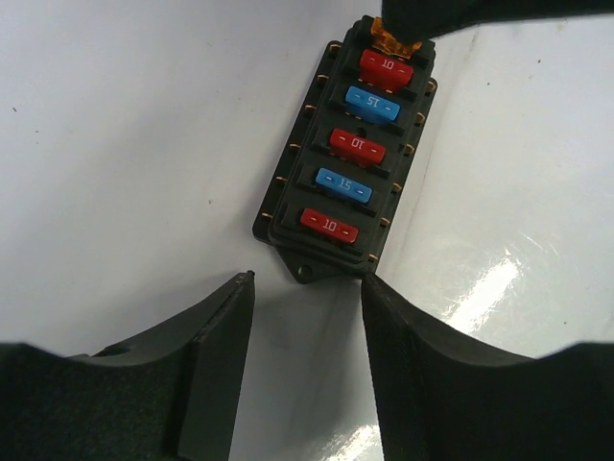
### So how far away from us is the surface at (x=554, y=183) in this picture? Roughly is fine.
7 inches

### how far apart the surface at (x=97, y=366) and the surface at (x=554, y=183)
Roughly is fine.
8 inches

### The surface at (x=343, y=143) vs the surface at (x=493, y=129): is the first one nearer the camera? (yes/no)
yes

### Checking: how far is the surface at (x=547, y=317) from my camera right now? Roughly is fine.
6 inches

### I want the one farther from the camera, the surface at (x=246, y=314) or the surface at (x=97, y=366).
the surface at (x=246, y=314)

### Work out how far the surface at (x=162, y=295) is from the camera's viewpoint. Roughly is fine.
6 inches

